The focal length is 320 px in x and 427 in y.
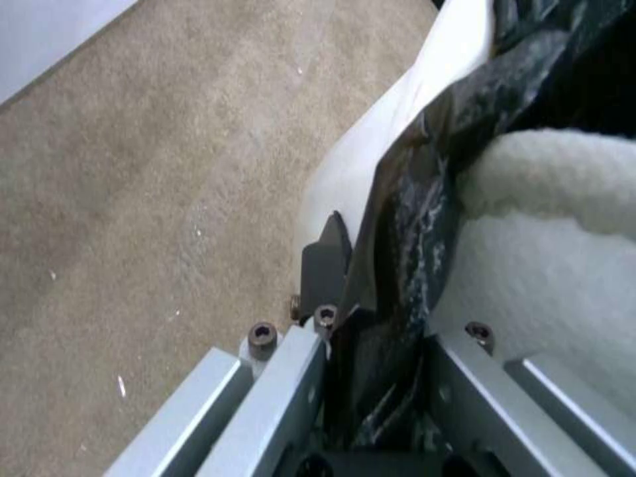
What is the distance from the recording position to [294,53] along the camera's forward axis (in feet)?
2.12

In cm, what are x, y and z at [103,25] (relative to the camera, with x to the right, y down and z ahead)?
(-27.9, -20.7, 41.9)

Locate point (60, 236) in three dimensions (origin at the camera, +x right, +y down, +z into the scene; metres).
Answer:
(-0.270, 0.000, 0.337)

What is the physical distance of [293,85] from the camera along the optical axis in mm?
615

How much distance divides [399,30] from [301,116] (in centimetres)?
51.8

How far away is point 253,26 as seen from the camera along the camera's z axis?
60.7 cm

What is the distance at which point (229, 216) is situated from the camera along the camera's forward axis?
0.45 metres

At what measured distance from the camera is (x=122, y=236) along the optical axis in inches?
14.57

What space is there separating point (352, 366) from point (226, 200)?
0.41 meters

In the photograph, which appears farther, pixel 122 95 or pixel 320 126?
pixel 320 126

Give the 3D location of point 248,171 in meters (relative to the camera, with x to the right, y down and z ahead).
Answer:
(-0.105, -0.075, 0.495)

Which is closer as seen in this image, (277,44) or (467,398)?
(467,398)

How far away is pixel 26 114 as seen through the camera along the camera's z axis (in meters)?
0.35

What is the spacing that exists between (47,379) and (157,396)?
9.6cm

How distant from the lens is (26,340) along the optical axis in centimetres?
29.8

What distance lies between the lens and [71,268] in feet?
1.09

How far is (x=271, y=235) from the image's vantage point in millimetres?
481

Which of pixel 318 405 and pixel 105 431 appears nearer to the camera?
pixel 318 405

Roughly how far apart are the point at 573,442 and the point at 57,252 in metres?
0.42

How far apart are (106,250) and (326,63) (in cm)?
51.2

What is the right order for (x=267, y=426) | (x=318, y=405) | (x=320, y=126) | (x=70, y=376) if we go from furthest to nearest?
(x=320, y=126)
(x=70, y=376)
(x=318, y=405)
(x=267, y=426)

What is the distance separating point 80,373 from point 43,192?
15.2cm

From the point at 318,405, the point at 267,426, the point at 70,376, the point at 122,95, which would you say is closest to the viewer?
the point at 267,426
